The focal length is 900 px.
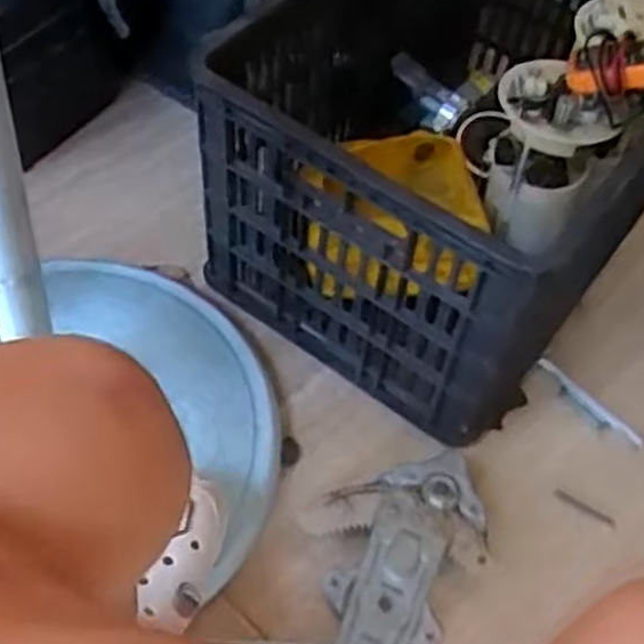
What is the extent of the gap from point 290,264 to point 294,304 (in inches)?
2.69

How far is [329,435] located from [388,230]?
233mm

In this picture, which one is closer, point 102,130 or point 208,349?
point 208,349

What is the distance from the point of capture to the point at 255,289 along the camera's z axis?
2.847ft

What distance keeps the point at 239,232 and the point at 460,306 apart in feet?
0.770

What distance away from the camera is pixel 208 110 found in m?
0.715

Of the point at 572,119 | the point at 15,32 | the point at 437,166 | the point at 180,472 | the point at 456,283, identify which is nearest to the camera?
the point at 180,472

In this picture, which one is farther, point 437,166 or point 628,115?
point 437,166

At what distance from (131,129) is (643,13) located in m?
0.558

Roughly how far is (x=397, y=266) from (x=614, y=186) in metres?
0.173

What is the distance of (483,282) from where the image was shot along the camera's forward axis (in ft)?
2.144

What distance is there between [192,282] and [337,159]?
30.5cm

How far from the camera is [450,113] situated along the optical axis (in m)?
0.982

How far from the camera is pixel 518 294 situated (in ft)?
2.062

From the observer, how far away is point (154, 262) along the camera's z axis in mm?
916

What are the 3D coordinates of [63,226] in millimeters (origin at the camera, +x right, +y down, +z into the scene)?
(-266, -99, 930)

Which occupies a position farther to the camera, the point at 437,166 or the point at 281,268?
the point at 437,166

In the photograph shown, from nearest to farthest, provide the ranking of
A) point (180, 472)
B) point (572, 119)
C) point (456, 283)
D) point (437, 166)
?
point (180, 472) → point (456, 283) → point (572, 119) → point (437, 166)

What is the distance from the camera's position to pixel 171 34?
105.2 centimetres

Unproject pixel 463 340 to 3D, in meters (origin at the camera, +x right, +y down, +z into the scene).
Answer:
(0.113, 0.015, 0.712)

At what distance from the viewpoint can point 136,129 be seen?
102.6cm

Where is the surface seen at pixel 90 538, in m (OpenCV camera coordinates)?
(-0.066, 0.061, 0.257)

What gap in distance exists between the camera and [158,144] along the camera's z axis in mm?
1018
